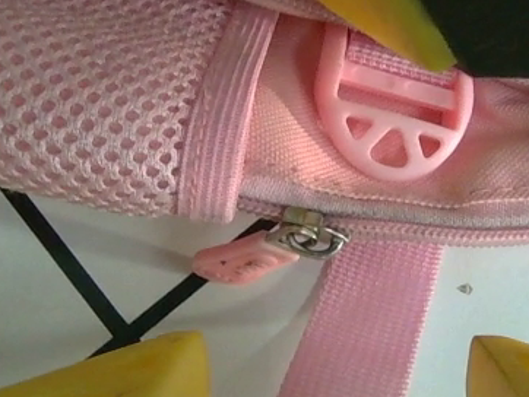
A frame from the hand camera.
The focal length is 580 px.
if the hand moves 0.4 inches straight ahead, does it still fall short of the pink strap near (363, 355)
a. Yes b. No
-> a
